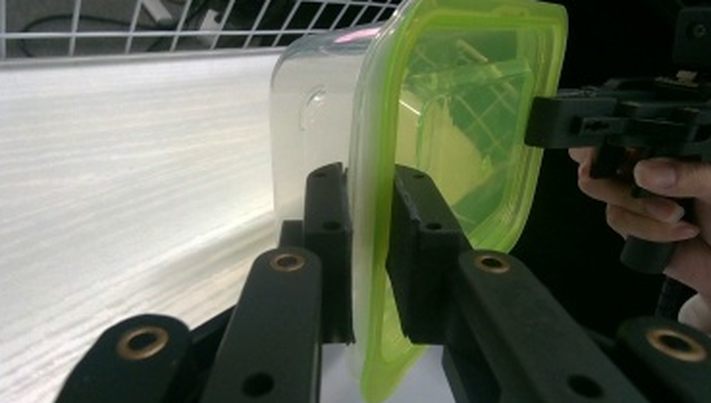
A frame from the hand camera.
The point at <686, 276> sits two hundred sixty-two millimetres from the camera.
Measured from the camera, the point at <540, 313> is sixty-three millimetres away.
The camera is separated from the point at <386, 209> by one hundred three millimetres.
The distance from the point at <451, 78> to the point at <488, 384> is one hundred forty-one millimetres.
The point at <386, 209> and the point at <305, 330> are forty-nine millimetres apart.
